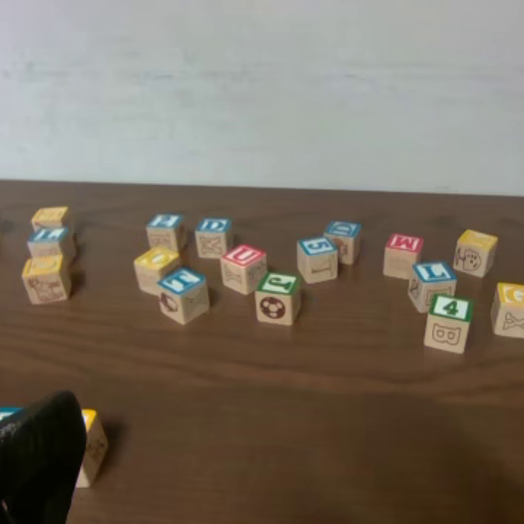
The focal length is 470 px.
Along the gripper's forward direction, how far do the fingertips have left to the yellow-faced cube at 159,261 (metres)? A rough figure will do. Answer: Looks like 0.30 metres.
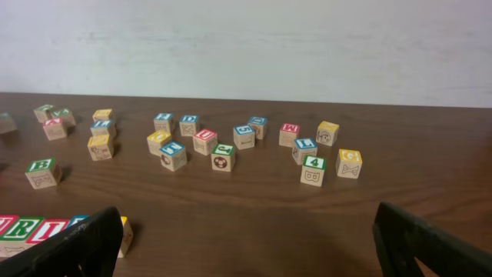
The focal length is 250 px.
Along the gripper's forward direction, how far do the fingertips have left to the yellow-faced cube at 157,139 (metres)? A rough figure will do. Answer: Looks like 0.30 metres.
